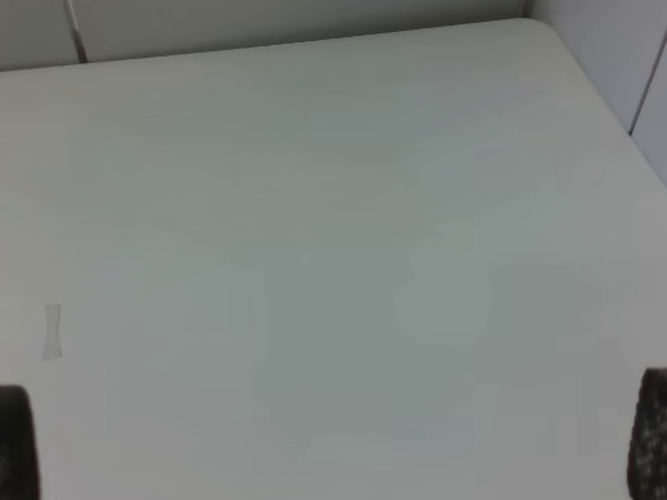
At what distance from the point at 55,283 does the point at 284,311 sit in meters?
0.144

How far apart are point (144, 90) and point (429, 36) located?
0.827 feet

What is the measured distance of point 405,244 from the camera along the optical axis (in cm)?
51.1

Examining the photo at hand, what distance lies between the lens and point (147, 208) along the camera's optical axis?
1.747 ft

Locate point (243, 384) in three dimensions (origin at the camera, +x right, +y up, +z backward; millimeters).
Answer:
(-50, -75, -435)

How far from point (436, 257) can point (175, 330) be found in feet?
0.559

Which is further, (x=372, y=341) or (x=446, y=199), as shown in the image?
(x=446, y=199)

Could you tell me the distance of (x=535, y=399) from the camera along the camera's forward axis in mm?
433

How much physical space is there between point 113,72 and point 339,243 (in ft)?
0.901

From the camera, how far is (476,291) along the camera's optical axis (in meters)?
0.484

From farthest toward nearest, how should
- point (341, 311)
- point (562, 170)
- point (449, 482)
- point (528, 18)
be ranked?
point (528, 18)
point (562, 170)
point (341, 311)
point (449, 482)

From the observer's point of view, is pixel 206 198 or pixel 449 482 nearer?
pixel 449 482

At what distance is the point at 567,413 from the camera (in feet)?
1.403

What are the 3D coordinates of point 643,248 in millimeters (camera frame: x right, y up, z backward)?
(198, 1, -511)

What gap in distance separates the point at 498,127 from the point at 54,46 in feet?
1.255

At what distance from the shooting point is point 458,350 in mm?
454

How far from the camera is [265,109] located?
61.2 cm

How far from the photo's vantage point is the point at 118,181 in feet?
1.809

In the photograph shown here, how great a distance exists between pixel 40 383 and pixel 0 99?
0.956 ft

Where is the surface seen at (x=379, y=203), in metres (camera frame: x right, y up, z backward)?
(0.032, 0.032, -0.538)

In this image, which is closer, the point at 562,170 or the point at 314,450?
the point at 314,450

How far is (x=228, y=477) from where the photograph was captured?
398 mm

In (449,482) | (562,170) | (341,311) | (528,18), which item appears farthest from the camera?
(528,18)
